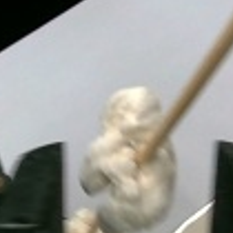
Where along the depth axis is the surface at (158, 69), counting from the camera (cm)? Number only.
34.3
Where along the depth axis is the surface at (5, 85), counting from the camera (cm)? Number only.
43.3
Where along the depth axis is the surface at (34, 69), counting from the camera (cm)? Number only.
43.2
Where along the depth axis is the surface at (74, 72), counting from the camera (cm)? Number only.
39.6
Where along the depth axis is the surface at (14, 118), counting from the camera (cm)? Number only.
37.8
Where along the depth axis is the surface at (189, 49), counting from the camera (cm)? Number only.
34.6
